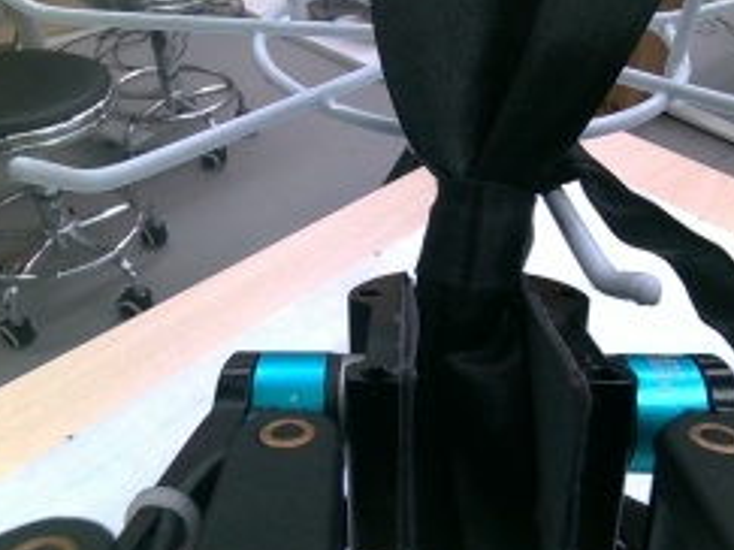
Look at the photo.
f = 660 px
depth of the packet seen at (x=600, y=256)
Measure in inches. no packet visible
distance camera the spot at (x=487, y=110)
Measure in inches. 3.6 inches
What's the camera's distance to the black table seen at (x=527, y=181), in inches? not in this picture
Which is more close to camera, the strap seen at (x=484, y=394) or the spot at (x=10, y=285)? the strap seen at (x=484, y=394)
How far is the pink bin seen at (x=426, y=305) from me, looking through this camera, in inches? not in this picture
